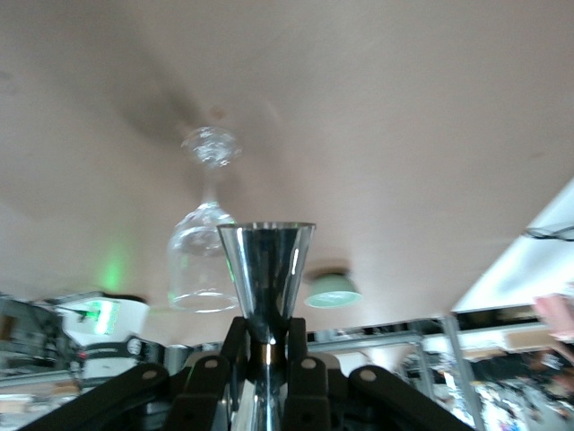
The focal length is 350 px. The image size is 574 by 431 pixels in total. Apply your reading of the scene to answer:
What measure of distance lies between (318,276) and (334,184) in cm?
40.2

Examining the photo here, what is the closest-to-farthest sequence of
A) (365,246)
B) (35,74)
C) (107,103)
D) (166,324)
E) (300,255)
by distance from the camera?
(300,255) → (35,74) → (107,103) → (365,246) → (166,324)

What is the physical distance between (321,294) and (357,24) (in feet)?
2.107

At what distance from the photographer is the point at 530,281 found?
1095 millimetres

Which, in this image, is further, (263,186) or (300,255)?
(263,186)

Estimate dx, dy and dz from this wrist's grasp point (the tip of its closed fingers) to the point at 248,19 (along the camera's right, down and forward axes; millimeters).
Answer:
(-24, -232, 129)

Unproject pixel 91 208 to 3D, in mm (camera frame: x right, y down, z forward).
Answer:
(-301, -16, 525)

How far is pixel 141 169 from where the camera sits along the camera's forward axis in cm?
45.4

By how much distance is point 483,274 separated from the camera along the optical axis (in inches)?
38.70

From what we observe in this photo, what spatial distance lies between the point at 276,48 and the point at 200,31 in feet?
0.225

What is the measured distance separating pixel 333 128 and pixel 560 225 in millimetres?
614

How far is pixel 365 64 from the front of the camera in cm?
34.1

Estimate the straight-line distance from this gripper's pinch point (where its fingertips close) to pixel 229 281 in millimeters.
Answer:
197

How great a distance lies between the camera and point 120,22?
0.941 ft

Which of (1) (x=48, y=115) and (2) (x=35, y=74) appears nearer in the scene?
(2) (x=35, y=74)

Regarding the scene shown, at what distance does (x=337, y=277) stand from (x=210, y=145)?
1.741 ft

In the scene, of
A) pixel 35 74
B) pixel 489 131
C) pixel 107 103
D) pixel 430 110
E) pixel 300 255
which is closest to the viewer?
pixel 300 255

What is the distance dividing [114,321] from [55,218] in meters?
0.415

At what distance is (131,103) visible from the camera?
1.183 ft

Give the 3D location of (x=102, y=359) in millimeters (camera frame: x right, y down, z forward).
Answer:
(-450, 337, 829)

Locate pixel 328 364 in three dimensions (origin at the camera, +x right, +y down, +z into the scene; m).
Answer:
(0.014, 0.053, 0.127)

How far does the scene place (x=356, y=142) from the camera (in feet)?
1.451

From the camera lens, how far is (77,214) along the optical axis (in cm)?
53.4

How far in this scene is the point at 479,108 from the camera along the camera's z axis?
1.328 ft

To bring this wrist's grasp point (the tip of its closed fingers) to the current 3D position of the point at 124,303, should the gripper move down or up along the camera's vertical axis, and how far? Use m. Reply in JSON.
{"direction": "down", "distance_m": 0.153}

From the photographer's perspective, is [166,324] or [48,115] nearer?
[48,115]

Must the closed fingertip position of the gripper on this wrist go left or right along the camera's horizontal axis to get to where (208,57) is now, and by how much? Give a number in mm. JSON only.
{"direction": "left", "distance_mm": 65}
